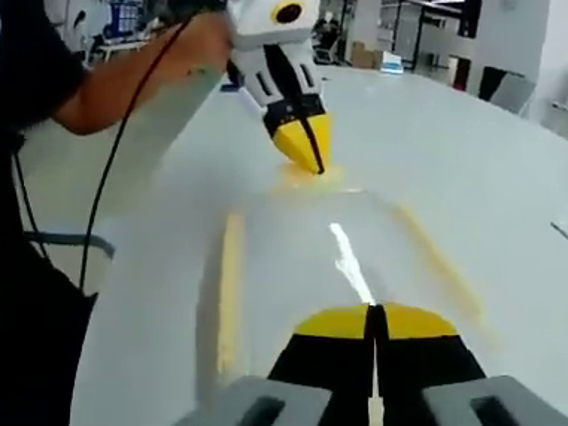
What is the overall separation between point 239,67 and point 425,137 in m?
0.557

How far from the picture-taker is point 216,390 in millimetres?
196

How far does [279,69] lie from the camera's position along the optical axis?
27.0cm

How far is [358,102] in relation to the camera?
0.944m

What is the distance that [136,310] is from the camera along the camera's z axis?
0.253m

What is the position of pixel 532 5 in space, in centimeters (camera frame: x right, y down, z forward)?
(219.7, -193.2, 174.7)

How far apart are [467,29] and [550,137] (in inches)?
127.53

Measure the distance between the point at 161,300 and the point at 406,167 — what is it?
439mm

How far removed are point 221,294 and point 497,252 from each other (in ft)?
1.009

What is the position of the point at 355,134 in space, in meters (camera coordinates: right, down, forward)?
(0.153, -0.170, 0.657)

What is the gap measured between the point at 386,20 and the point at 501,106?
538.0 centimetres

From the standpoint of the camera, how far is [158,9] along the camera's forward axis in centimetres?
529.2

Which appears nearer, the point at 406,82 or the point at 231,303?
the point at 231,303

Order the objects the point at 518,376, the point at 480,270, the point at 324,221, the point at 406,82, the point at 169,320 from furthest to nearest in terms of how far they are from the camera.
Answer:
1. the point at 406,82
2. the point at 324,221
3. the point at 480,270
4. the point at 169,320
5. the point at 518,376

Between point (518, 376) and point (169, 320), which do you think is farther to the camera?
point (169, 320)

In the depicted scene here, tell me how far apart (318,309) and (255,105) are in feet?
0.596

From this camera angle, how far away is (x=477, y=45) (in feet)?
8.944

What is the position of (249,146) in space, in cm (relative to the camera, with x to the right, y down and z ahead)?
(-6.6, -12.0, 57.6)

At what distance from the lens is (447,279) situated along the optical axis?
28.3cm

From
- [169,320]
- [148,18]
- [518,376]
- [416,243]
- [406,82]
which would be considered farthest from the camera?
[148,18]

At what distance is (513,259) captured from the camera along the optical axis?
29.4 centimetres

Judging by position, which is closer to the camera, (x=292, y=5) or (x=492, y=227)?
(x=292, y=5)

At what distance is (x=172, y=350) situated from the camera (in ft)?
0.728
